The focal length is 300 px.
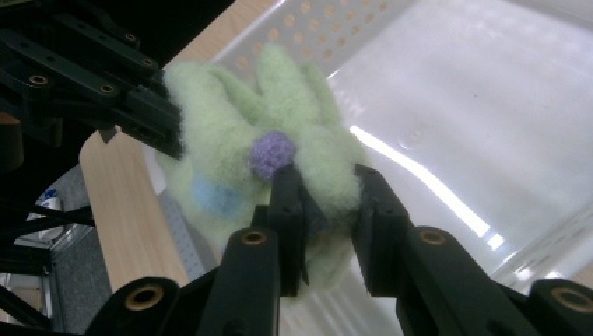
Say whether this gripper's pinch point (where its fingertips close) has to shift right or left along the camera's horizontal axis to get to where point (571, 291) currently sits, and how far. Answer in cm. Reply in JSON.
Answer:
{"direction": "right", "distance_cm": 4.2}

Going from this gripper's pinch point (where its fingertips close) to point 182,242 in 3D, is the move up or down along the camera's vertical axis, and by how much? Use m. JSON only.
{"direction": "down", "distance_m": 0.031}

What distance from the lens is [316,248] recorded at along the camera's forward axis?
3.70 inches

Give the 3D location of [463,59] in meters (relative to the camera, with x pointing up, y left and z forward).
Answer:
(0.079, -0.122, 0.219)

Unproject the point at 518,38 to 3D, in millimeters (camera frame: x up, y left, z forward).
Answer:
(90, -154, 208)

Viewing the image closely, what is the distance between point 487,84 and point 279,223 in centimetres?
20.1

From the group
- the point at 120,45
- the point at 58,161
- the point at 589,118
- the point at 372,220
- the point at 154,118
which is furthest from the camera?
the point at 58,161

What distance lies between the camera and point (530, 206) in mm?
170

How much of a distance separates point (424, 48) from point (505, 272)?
0.168m

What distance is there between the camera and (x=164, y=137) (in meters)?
0.128

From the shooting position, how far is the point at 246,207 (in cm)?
10.7

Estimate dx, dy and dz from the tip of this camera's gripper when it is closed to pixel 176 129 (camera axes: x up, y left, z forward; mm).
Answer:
(24, 58, 12)

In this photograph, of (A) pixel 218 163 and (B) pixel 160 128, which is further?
(B) pixel 160 128

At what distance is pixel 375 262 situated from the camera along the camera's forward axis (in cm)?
7.7

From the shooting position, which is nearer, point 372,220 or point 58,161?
point 372,220

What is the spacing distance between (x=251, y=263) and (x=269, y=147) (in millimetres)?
45

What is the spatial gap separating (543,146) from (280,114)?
167 millimetres

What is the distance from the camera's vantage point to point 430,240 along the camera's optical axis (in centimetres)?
7.0

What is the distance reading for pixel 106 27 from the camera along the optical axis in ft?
0.528

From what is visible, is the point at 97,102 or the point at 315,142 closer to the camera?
the point at 315,142

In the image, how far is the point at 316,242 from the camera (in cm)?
9.2

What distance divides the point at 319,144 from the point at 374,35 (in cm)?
20.4

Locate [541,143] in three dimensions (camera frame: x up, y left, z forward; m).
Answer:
(0.015, -0.147, 0.179)

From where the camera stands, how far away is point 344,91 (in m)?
0.252

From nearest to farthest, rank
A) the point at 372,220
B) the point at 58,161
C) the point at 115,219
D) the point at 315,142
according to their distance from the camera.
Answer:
the point at 372,220 < the point at 315,142 < the point at 115,219 < the point at 58,161

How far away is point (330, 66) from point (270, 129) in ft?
0.571

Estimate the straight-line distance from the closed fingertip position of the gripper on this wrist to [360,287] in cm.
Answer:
10.7
